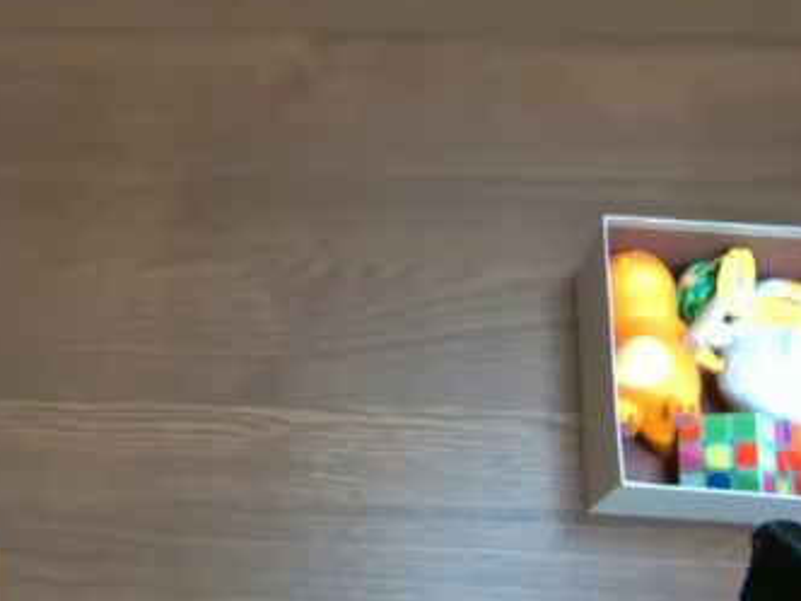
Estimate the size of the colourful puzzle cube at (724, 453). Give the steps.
Physical size ≈ 6.7 cm
Opposite edges: (679, 453), (787, 453)
Size in the image = 787 − 679 = 108 px
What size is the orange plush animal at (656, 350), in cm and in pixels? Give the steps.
Physical size ≈ 13.9 cm
Opposite edges: (651, 258), (662, 453)
Size in the image = √((662 − 651)² + (453 − 258)²) = 195 px
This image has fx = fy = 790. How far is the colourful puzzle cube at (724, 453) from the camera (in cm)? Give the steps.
Distance from the camera = focal length × physical size ÷ size in the image = 790 × 6.7 ÷ 108 = 49.0 cm
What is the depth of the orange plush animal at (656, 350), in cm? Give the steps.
Distance from the camera = focal length × physical size ÷ size in the image = 790 × 13.9 ÷ 195 = 56.3 cm
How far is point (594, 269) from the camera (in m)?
0.574
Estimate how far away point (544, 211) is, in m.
0.670
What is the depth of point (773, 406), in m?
0.532
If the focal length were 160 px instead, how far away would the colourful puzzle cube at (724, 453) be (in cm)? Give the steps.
Distance from the camera = focal length × physical size ÷ size in the image = 160 × 6.7 ÷ 108 = 9.9 cm
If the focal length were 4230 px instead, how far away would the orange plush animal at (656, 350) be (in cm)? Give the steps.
Distance from the camera = focal length × physical size ÷ size in the image = 4230 × 13.9 ÷ 195 = 301.5 cm
